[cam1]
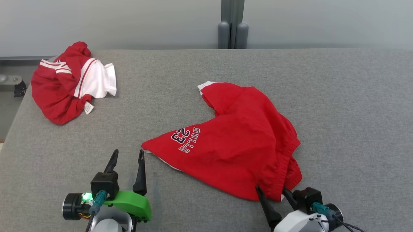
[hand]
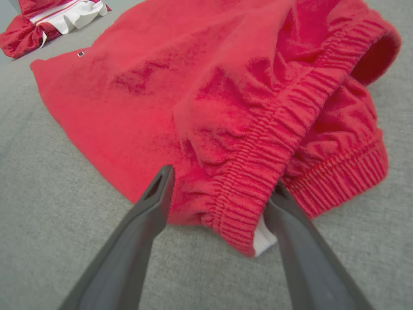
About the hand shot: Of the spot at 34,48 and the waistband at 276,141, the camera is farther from the spot at 34,48.
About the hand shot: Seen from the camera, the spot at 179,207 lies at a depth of 109 mm.
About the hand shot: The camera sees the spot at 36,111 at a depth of 222 mm.
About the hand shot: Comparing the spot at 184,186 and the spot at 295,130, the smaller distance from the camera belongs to the spot at 295,130.
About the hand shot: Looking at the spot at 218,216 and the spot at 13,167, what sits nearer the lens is the spot at 218,216.
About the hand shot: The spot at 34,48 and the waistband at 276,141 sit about 483 mm from each other.
